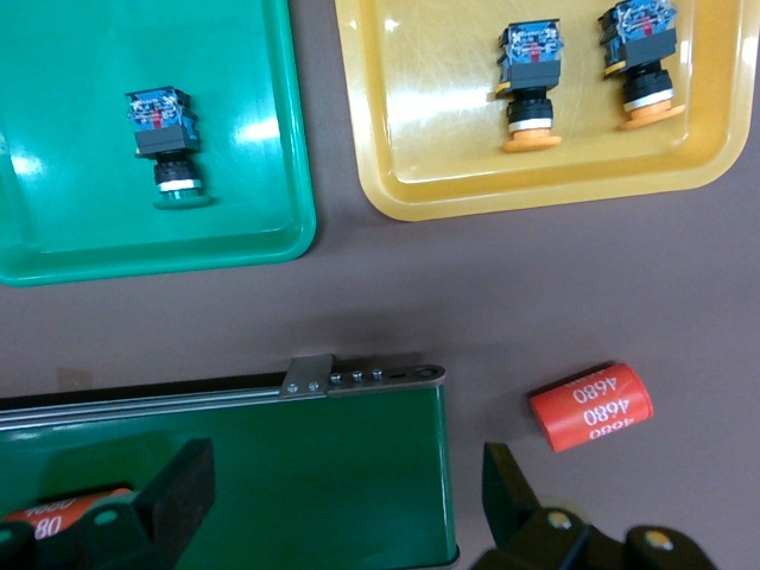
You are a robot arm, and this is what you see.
In the wrist-mounted camera's frame, is an up or a down shift needed to point at the yellow tray at (429,121)?
Up.

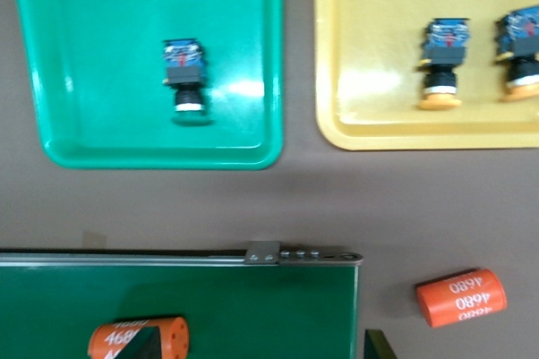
In the wrist-mounted camera's frame, is an up or a down shift needed to point at the yellow tray at (369,35)?
Up.

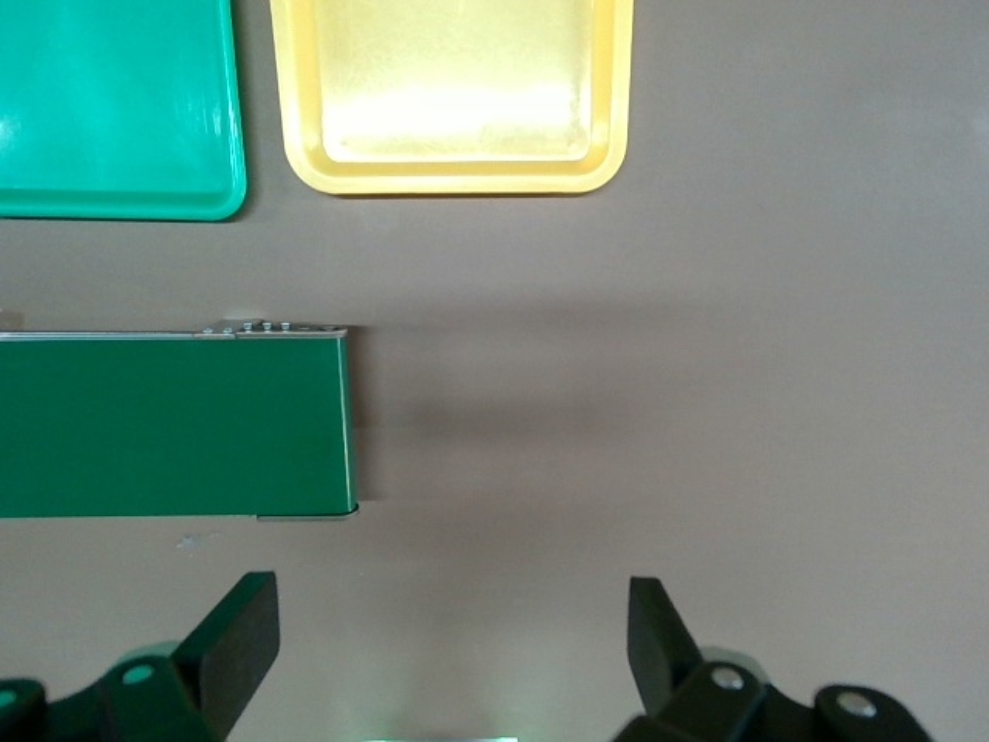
In the wrist-mounted camera's frame, is an up or a down shift needed to point at the yellow tray at (413,96)?
Up.

